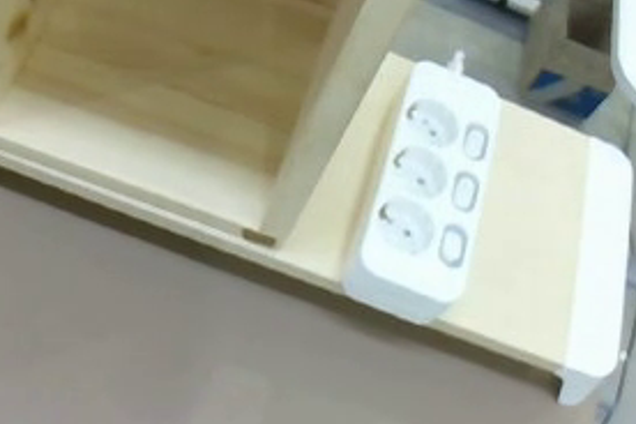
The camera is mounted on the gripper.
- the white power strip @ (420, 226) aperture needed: 0.07 m
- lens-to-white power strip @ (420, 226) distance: 0.50 m
